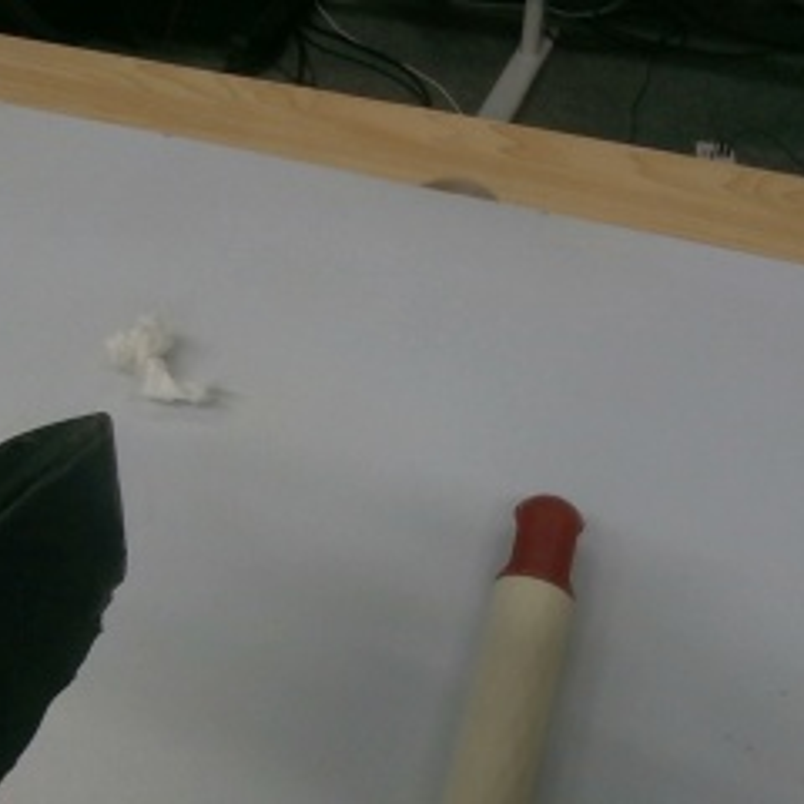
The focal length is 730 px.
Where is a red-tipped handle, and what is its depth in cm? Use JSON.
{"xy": [520, 648], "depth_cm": 19.7}
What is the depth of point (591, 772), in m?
0.194
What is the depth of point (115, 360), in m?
0.277
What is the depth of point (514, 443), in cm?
25.9
